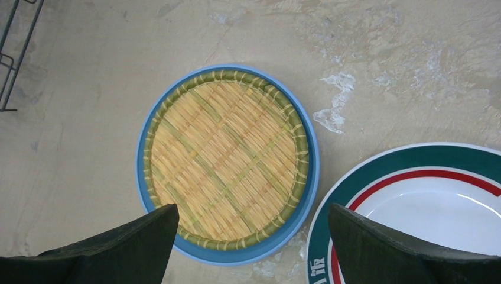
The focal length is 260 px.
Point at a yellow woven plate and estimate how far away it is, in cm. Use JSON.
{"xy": [227, 158], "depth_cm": 26.7}
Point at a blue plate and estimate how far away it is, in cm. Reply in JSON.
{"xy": [249, 254], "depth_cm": 23.9}
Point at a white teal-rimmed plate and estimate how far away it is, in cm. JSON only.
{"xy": [423, 189], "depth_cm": 20.8}
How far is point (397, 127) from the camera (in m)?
0.235
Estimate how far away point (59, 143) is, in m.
0.360
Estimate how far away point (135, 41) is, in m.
0.331
